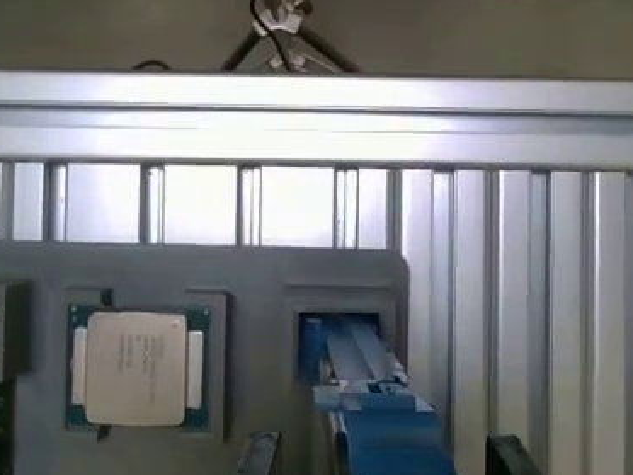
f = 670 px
Q1. Next: depth of the surface at column 26, row 34 minus depth of the chip @ column 138, row 368.
A1. 82 cm

Q2. Need depth of the surface at column 62, row 169 from the camera.
A2. 27 cm

Q3. What's the distance to the surface at column 210, row 137 from the camera position?
A3. 27 cm

